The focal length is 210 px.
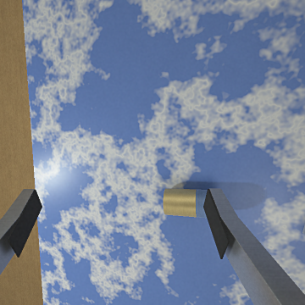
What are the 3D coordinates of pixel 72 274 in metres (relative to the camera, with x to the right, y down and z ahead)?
(-0.112, 0.170, 0.287)

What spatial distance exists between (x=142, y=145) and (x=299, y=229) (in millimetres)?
161

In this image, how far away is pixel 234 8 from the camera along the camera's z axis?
18.5 centimetres

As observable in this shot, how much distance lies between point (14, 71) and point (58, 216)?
3.727 feet

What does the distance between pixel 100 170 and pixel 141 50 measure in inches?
5.31

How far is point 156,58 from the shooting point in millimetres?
206

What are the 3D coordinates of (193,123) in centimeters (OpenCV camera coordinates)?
(3.8, -2.8, 21.0)

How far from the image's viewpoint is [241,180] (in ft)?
0.689

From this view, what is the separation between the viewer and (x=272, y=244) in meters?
0.215

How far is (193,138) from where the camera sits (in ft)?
0.698

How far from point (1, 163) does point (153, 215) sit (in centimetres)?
135.7

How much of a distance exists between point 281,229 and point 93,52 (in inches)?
9.87

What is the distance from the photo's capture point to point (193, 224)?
0.755 feet

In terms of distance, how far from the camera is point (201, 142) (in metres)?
0.212

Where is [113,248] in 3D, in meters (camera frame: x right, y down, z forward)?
(-0.050, 0.118, 0.261)

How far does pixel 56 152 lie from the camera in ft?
0.832

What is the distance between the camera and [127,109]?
22.2 cm
